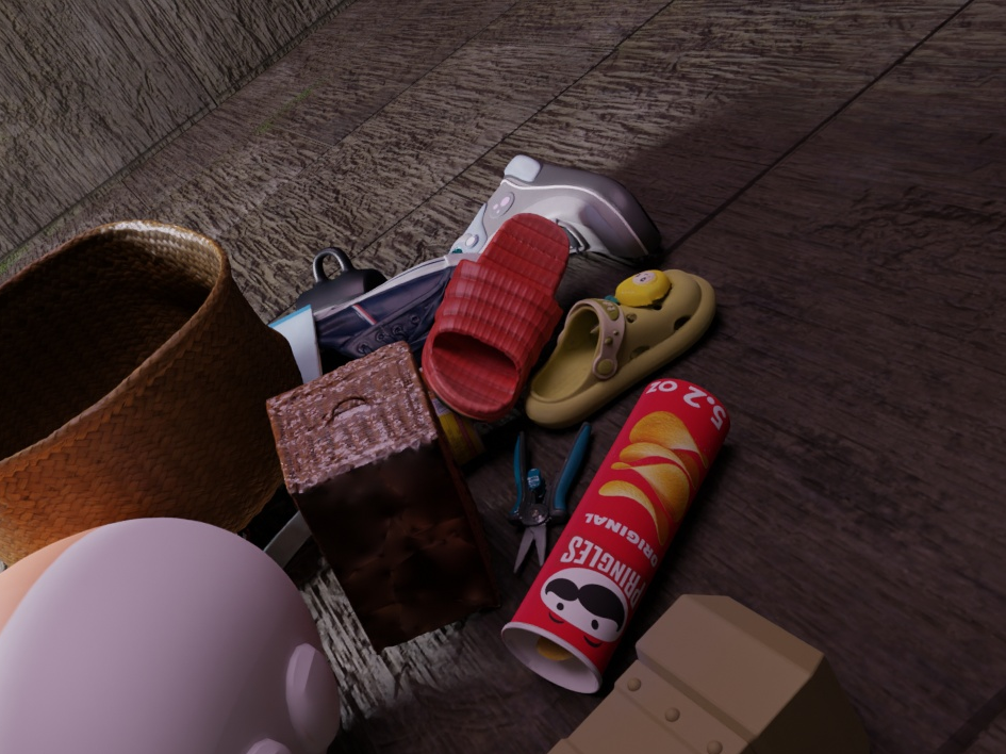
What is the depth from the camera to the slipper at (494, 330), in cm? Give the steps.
Edges: (547, 218), (452, 409)
Real size parallel to the image plane ≈ 19.0 cm
Size in the image = sqrt((547 - 452)^2 + (409 - 218)^2) = 213 px
Focal length ≈ 980 px
Distance from the camera = focal length * real size / size in the image = 980 * 19.0 / 213 = 87.4 cm
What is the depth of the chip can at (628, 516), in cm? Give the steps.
Edges: (692, 383), (543, 679)
Real size parallel to the image plane ≈ 22.5 cm
Size in the image = sqrt((692 - 543)^2 + (679 - 383)^2) = 331 px
Distance from the camera = focal length * real size / size in the image = 980 * 22.5 / 331 = 66.6 cm
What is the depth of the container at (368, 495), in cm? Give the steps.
Edges: (330, 372), (435, 630)
Real size parallel to the image plane ≈ 20.5 cm
Size in the image = sqrt((435 - 330)^2 + (630 - 372)^2) = 279 px
Distance from the camera = focal length * real size / size in the image = 980 * 20.5 / 279 = 72.0 cm
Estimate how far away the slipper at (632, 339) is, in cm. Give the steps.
Edges: (524, 408), (710, 282)
Real size parallel to the image plane ≈ 19.1 cm
Size in the image = sqrt((710 - 524)^2 + (408 - 282)^2) = 225 px
Distance from the camera = focal length * real size / size in the image = 980 * 19.1 / 225 = 83.2 cm
